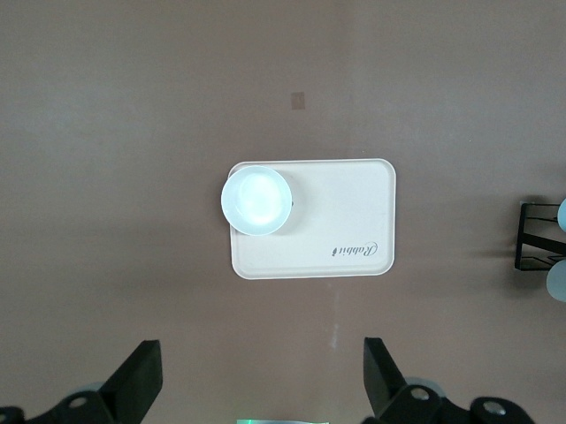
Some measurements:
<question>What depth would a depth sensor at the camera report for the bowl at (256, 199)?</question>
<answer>61.3 cm</answer>
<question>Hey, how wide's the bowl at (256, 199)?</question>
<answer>12.0 cm</answer>
